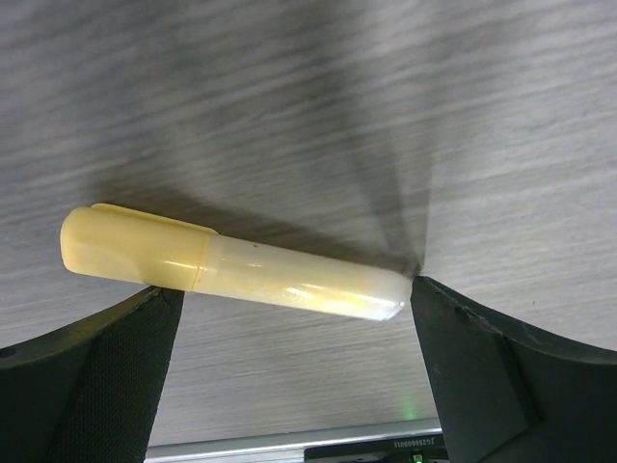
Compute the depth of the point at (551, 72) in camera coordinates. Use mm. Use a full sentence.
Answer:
From where the picture was taken, the point at (551, 72) is about 93 mm away.
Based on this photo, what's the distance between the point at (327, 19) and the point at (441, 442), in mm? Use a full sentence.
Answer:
The distance separating the point at (327, 19) and the point at (441, 442) is roughly 337 mm.
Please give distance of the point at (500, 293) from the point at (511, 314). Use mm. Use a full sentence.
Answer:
The distance of the point at (500, 293) from the point at (511, 314) is about 22 mm.
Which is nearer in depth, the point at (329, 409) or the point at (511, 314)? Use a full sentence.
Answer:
The point at (329, 409) and the point at (511, 314) differ in depth, and the closer of them is the point at (511, 314).
